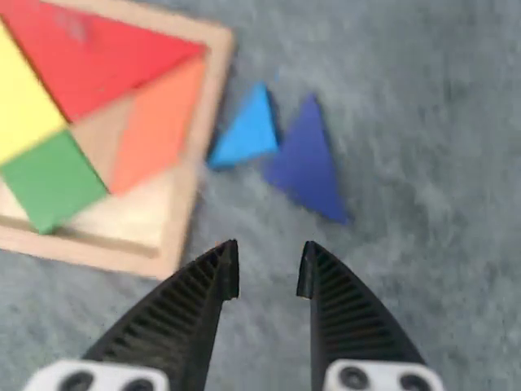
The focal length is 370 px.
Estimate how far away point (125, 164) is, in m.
0.17
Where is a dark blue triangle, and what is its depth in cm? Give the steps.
Pixel: (301, 170)
Edges: (265, 175), (332, 157)
Apparent size = √((332 - 265)² + (175 - 157)²) = 69 px
Physical size ≈ 3.3 cm
Depth = focal length · physical size / apparent size = 370 · 3.3 / 69 = 17.7 cm
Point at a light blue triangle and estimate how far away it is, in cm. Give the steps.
Pixel: (250, 138)
Edges: (233, 122), (275, 151)
Apparent size = √((275 - 233)² + (151 - 122)²) = 51 px
Physical size ≈ 2.4 cm
Depth = focal length · physical size / apparent size = 370 · 2.4 / 51 = 17.4 cm
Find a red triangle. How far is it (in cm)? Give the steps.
Pixel: (87, 57)
Edges: (76, 119), (104, 18)
Apparent size = √((104 - 76)² + (119 - 18)²) = 105 px
Physical size ≈ 4.6 cm
Depth = focal length · physical size / apparent size = 370 · 4.6 / 105 = 16.2 cm
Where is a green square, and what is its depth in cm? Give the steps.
Pixel: (53, 181)
Edges: (20, 203), (86, 159)
Apparent size = √((86 - 20)² + (203 - 159)²) = 79 px
Physical size ≈ 3.5 cm
Depth = focal length · physical size / apparent size = 370 · 3.5 / 79 = 16.4 cm
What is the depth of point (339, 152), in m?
0.18
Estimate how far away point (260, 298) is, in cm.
18.3
